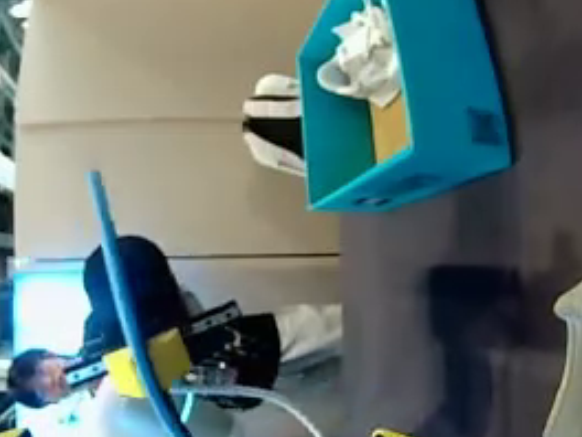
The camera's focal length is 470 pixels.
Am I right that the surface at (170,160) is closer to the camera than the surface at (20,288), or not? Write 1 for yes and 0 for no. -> 0
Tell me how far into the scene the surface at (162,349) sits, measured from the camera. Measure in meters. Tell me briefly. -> About 0.25 m.
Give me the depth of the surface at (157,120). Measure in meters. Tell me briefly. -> About 2.08 m.
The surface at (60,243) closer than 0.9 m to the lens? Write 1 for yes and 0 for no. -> 0
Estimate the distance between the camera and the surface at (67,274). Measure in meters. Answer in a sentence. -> The surface at (67,274) sits about 1.75 m away.
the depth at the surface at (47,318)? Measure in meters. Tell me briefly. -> 1.69 m, roughly.
